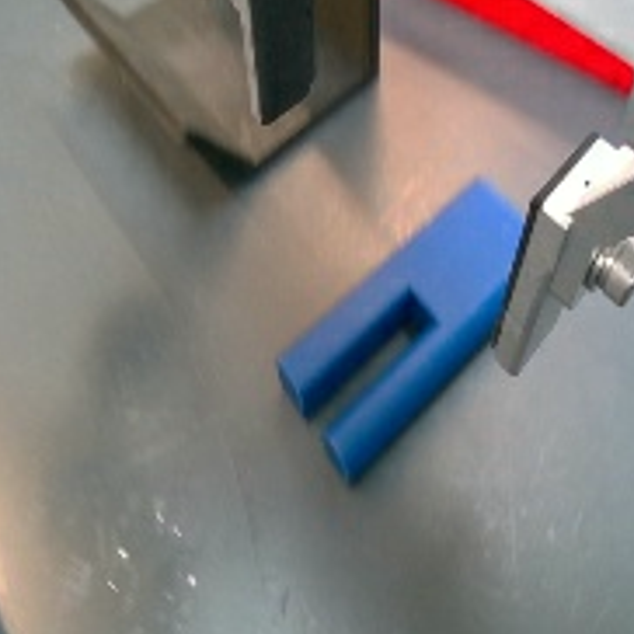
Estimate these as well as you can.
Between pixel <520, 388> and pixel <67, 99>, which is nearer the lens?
pixel <520, 388>
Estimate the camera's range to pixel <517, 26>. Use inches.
10.7
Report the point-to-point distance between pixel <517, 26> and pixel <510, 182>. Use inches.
3.2
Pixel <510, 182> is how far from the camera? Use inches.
9.2
